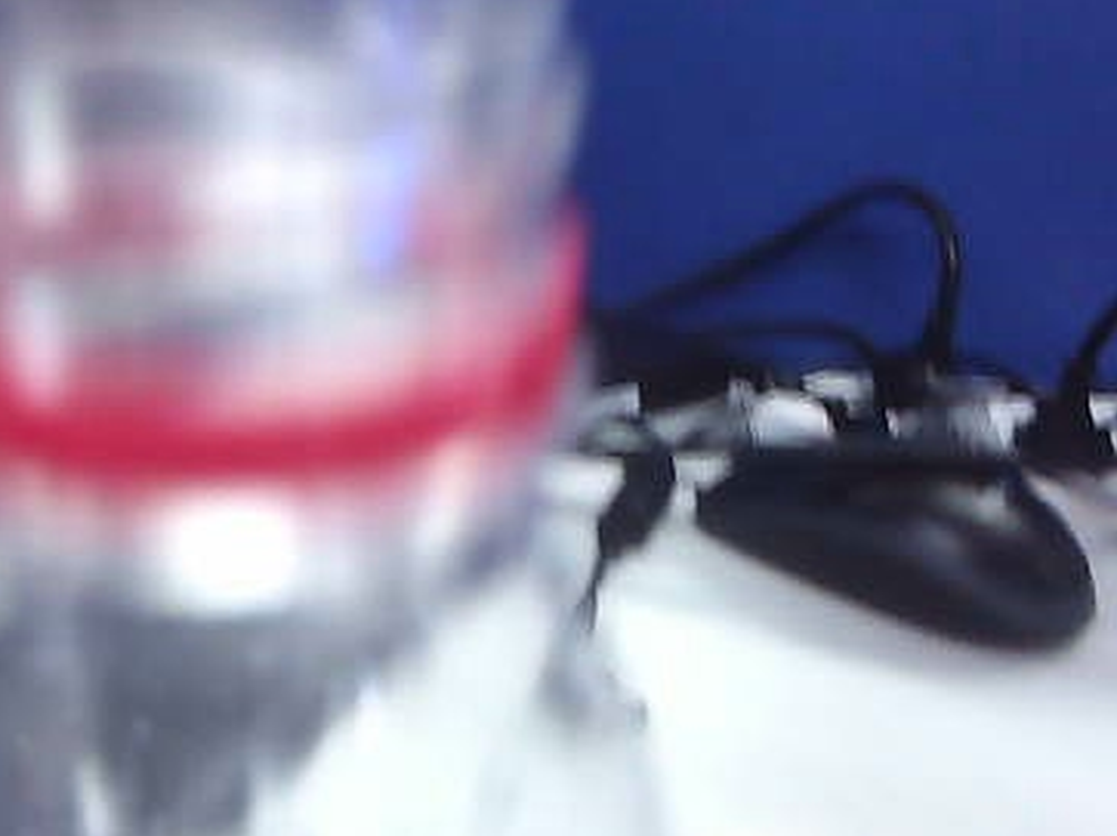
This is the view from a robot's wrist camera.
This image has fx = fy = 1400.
Which thirds line could the mouse reach without crossing the centre of the frame: right or left?
(A) right
(B) left
(A)
If the hand sits mid-frame, which side of it, left or right, has less room to spare because of the mouse?
(A) left
(B) right
(B)
